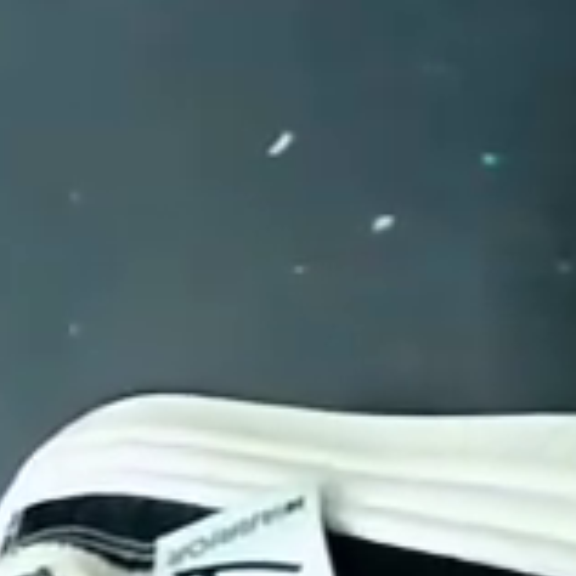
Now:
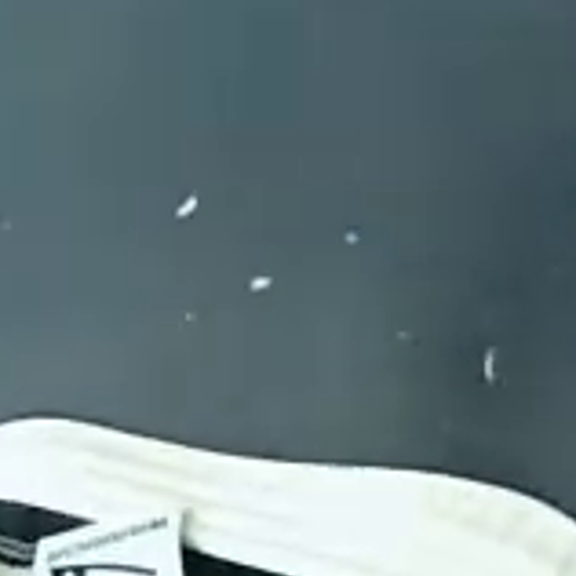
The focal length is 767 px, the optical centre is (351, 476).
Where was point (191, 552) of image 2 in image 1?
[338, 537]
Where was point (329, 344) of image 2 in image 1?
[471, 281]
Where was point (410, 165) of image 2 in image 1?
[547, 60]
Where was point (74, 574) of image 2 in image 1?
out of view
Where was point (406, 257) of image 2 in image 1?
[556, 170]
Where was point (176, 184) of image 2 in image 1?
[261, 116]
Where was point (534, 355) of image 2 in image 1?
out of view
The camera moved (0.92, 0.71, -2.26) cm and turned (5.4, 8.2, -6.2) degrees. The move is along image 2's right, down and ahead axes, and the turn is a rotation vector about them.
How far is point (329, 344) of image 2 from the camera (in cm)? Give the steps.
Match in image 1: (471, 281)
Lens distortion: too large to triangulate
Depth by eye ≈ 15.2 cm
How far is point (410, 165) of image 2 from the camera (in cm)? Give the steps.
Match in image 1: (547, 60)
Lens distortion: too large to triangulate
Depth by eye ≈ 12.5 cm
